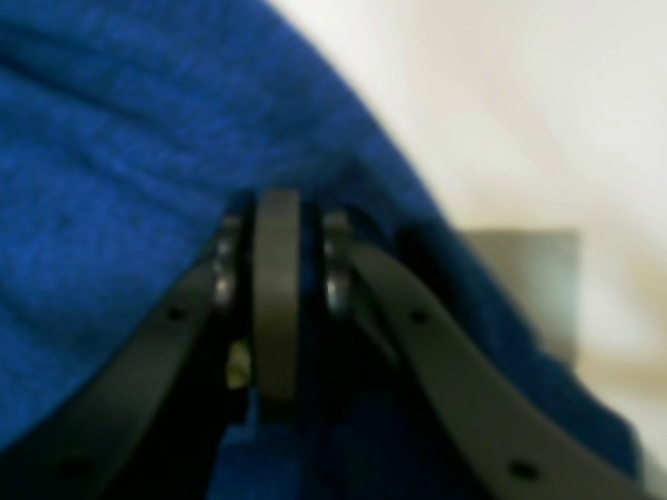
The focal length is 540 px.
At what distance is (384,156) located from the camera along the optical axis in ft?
0.38

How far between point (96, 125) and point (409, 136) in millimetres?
70

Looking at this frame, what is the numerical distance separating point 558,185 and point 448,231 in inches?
1.02

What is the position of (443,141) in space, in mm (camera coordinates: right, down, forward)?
(24, -24, 121)

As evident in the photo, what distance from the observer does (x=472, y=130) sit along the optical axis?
120 mm

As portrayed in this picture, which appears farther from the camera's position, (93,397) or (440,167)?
(440,167)

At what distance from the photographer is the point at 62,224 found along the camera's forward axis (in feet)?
0.39

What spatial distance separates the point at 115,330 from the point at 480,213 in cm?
8.8

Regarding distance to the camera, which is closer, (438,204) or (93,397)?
(93,397)

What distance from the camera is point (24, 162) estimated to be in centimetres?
11.9

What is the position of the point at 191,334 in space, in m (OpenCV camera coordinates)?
(-0.021, 0.013, 0.079)

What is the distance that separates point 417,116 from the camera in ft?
0.39

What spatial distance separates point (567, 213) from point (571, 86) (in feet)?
0.09

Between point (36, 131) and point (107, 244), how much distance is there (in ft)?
0.10

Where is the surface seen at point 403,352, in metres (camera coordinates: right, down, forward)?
(0.010, 0.015, 0.077)

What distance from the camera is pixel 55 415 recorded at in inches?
2.47

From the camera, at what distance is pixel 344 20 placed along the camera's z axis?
0.388 feet

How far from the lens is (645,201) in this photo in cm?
12.0

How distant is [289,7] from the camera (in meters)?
0.12

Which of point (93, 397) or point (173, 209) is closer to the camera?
point (93, 397)
